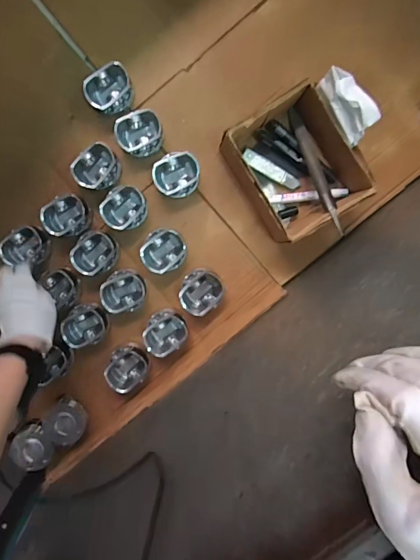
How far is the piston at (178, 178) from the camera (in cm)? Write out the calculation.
Endpoints: (151, 175), (200, 175)
Actual size ~ 8.3 cm
Size in the image = 200 - 151 = 49 px
Focal length ~ 380 px
Depth = focal length * actual size / size in the image = 380 * 8.3 / 49 = 64.4 cm
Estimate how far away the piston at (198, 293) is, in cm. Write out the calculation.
Endpoints: (201, 269), (201, 317)
Actual size ~ 8.4 cm
Size in the image = 317 - 269 = 48 px
Depth = focal length * actual size / size in the image = 380 * 8.4 / 48 = 66.5 cm
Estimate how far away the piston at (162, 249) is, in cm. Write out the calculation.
Endpoints: (139, 251), (186, 252)
Actual size ~ 8.3 cm
Size in the image = sqrt((186 - 139)**2 + (252 - 251)**2) = 47 px
Depth = focal length * actual size / size in the image = 380 * 8.3 / 47 = 67.1 cm
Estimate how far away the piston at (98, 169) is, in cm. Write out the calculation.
Endpoints: (69, 166), (121, 166)
Actual size ~ 8.8 cm
Size in the image = 121 - 69 = 52 px
Depth = focal length * actual size / size in the image = 380 * 8.8 / 52 = 64.3 cm
